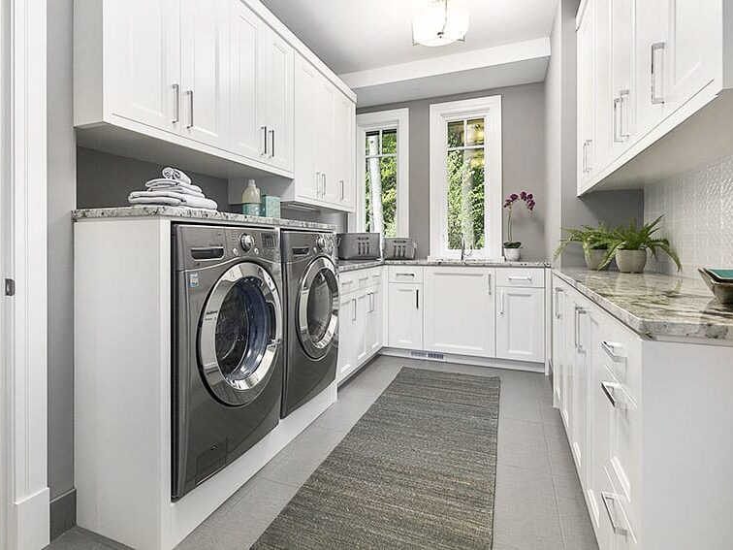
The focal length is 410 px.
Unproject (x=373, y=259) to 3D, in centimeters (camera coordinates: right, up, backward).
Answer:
(7, 15, -390)

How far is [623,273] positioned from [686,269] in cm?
29

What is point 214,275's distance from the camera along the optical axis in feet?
4.93

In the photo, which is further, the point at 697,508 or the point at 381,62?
the point at 381,62

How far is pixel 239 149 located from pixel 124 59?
77cm

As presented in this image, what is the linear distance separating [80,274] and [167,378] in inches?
21.6

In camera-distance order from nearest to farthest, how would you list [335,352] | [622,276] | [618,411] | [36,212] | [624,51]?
[618,411] < [36,212] < [624,51] < [622,276] < [335,352]

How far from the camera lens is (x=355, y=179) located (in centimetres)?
403

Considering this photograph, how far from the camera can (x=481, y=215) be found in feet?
13.8

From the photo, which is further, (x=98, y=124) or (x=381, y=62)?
(x=381, y=62)

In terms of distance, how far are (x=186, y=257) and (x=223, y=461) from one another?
81cm

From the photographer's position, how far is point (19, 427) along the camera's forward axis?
1356mm

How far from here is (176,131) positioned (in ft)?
6.22

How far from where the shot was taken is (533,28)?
322 cm

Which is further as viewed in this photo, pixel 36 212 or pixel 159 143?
pixel 159 143

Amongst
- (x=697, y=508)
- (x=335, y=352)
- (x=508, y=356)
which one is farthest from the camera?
(x=508, y=356)

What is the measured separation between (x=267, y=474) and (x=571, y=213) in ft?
8.36

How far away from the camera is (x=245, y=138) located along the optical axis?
2405mm

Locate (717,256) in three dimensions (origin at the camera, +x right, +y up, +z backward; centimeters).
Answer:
(144, 8, -168)

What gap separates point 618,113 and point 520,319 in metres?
2.02

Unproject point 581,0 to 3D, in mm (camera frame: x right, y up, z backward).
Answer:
(1375, 1757, -2623)

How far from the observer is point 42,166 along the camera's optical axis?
1.41 m

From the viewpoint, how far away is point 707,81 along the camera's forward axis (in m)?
0.97
